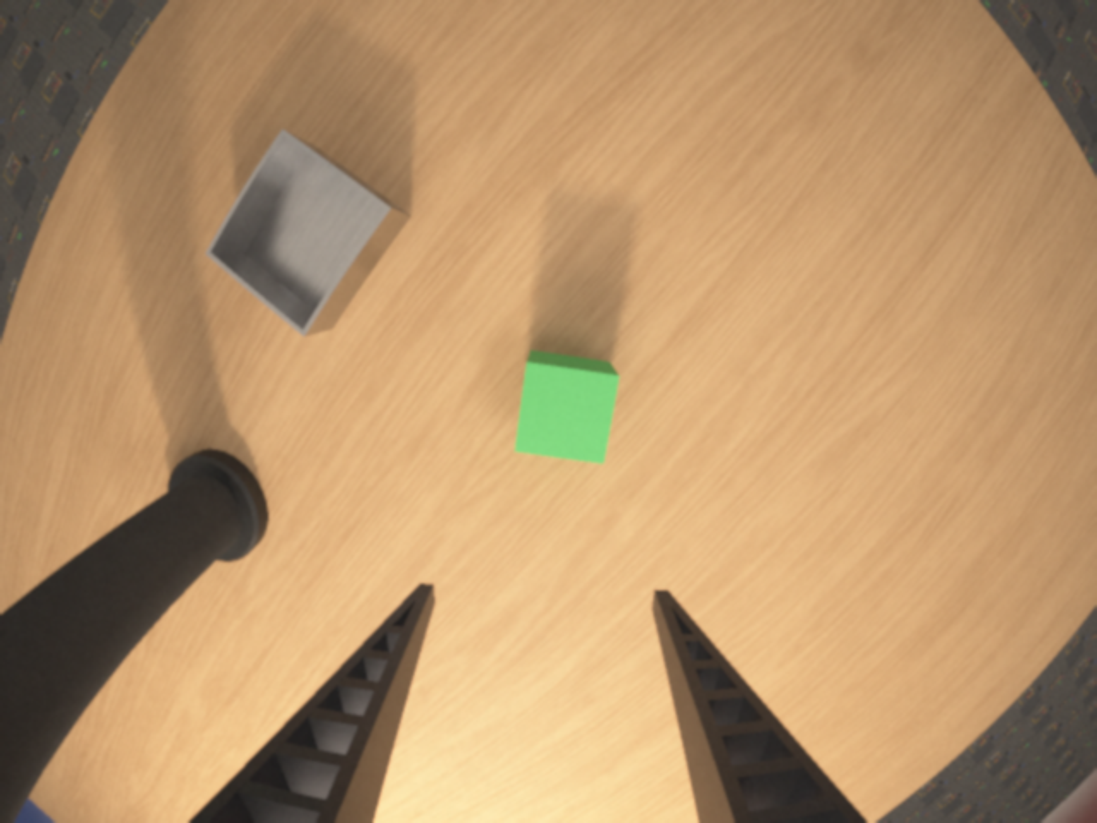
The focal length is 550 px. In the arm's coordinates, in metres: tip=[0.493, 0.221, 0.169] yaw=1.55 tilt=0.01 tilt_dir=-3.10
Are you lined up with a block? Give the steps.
Block: pixel (566, 407)
Spot straight below the gripper: (549, 415)
Gap right in the picture ≈ 0.010 m
Gap up in the picture ≈ 0.005 m
Picture right, in the arm's axes = (cos(yaw), sin(yaw)) = (cos(1.55), sin(1.55)) = (0.021, 1.000)
Picture up, in the arm's axes = (-sin(yaw), cos(yaw)) = (-1.000, 0.021)
Move = gap right × picture right + gap up × picture up = 0.010 × (0.021, 1.000) + 0.005 × (-1.000, 0.021) = (-0.005, 0.010) m
Goal = tip + move = (0.493, 0.221) + (-0.005, 0.010) = (0.488, 0.231) m
Length of the move = √((-0.005)² + 0.010²) = 0.011 m
Lined up (within 0.02 m)? 0.011 < 0.02, so yes
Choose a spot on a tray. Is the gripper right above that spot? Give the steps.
Tray: pixel (305, 234)
Spot straight below the gripper: (549, 415)
Gap right in the picture ≈ -0.165 m
Gap up in the picture ≈ 0.108 m
Picture right, in the arm's axes = (cos(yaw), sin(yaw)) = (cos(1.55), sin(1.55)) = (0.021, 1.000)
Picture up, in the arm's axes = (-sin(yaw), cos(yaw)) = (-1.000, 0.021)
Move = gap right × picture right + gap up × picture up = -0.165 × (0.021, 1.000) + 0.108 × (-1.000, 0.021) = (-0.111, -0.163) m
Goal = tip + move = (0.493, 0.221) + (-0.111, -0.163) = (0.382, 0.058) m
Length of the move = √((-0.111)² + (-0.163)²) = 0.197 m
Lined up (within 0.02 m)? 0.197 ≥ 0.02, so no
